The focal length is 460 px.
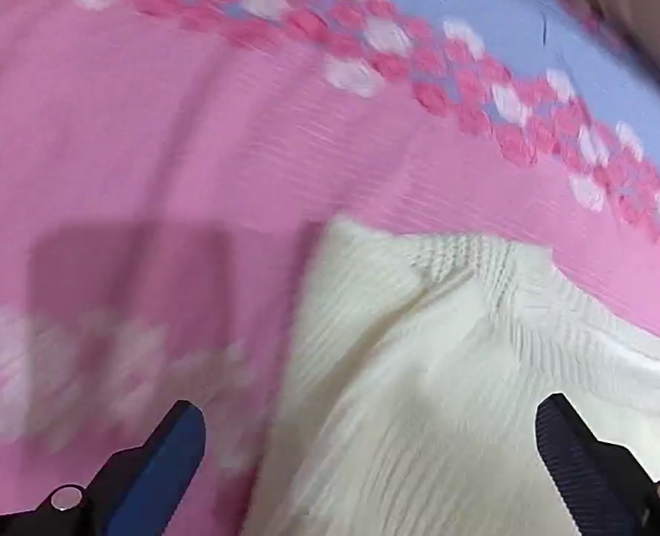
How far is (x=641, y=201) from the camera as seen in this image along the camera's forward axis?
32.8 centimetres

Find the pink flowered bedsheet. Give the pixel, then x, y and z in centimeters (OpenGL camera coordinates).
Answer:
(72, 125), at (-12.8, 7.0, -19.2)

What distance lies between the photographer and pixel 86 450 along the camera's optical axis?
0.487 ft

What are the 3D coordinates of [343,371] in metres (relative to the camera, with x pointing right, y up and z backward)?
(0.005, -0.042, -0.183)

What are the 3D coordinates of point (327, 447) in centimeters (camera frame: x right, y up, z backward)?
(-0.2, -7.0, -16.9)

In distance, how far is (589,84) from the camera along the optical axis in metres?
0.372

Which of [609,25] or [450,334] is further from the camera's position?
[609,25]

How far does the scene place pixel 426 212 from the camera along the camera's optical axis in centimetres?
24.0

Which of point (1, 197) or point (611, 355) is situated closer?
point (1, 197)

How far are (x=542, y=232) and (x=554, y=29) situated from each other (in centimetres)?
28.2

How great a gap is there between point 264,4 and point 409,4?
0.403 feet

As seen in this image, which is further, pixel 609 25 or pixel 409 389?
pixel 609 25

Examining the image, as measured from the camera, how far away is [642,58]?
1.533 ft

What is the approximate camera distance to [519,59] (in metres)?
0.340

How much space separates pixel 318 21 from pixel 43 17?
7.15 inches

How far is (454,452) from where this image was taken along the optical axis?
0.186 meters

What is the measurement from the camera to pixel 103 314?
0.169 m

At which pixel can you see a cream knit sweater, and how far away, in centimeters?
(406, 534), 16.4 centimeters

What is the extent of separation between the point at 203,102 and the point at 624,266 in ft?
0.990
